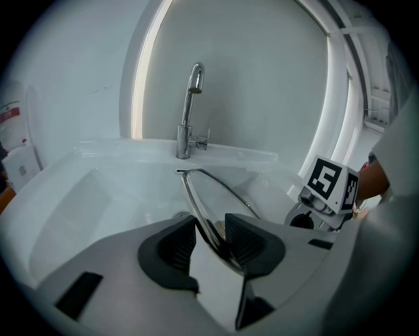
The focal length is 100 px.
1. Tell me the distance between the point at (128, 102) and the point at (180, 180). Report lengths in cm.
38.9cm
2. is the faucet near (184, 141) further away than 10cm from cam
Yep
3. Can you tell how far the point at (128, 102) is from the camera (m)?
0.287m
